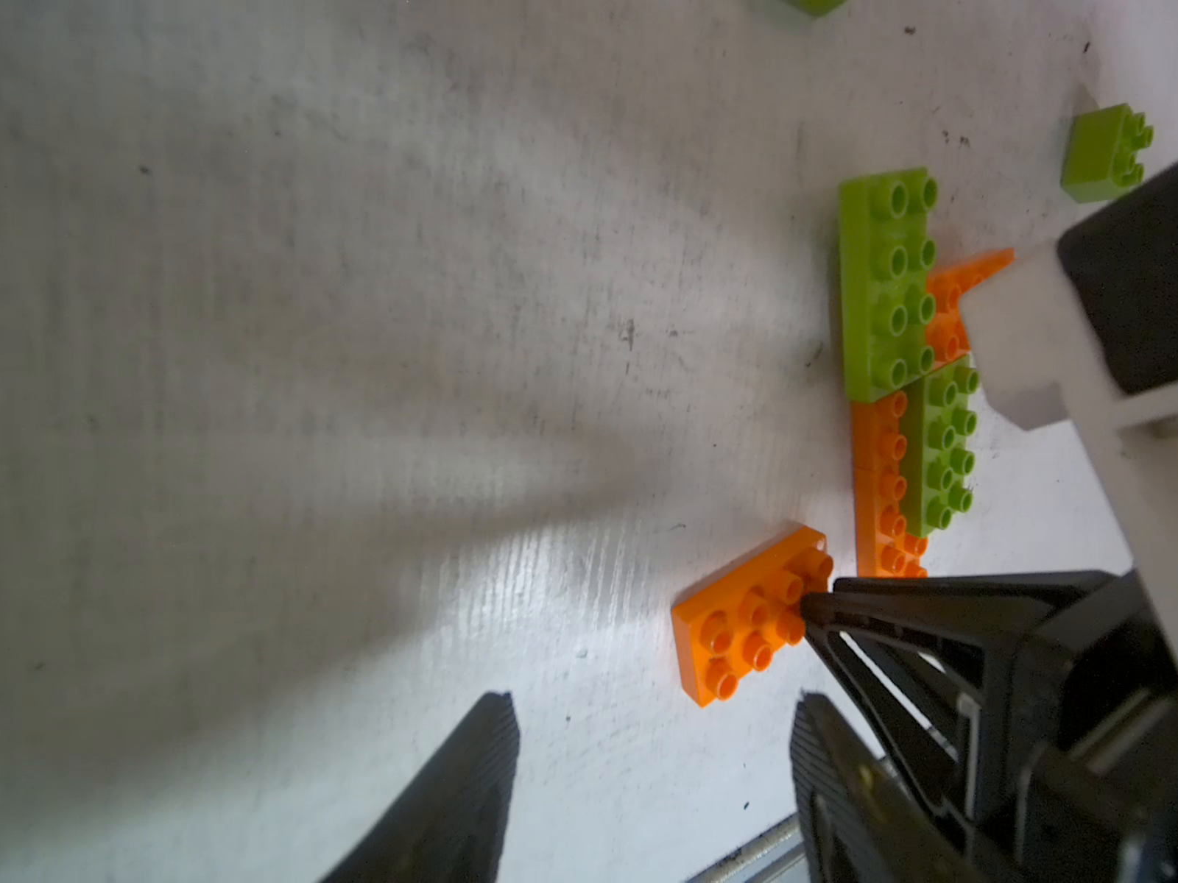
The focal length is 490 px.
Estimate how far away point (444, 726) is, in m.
0.12
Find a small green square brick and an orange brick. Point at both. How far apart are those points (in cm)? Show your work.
Small green square brick: pixel (935, 467), depth ≈ 19.0 cm
Orange brick: pixel (739, 620), depth ≈ 15.8 cm
Gap across the image ≈ 9.2 cm
Depth gap = 19.0 - 15.8 = 3.2 cm
Distance = √(gap across the image² + depth gap²) = √(9.2² + 3.2²) = 9.7 cm
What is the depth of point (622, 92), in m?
0.11
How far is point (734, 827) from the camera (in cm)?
19.6
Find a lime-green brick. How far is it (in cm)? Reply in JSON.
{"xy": [886, 246], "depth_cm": 14.5}
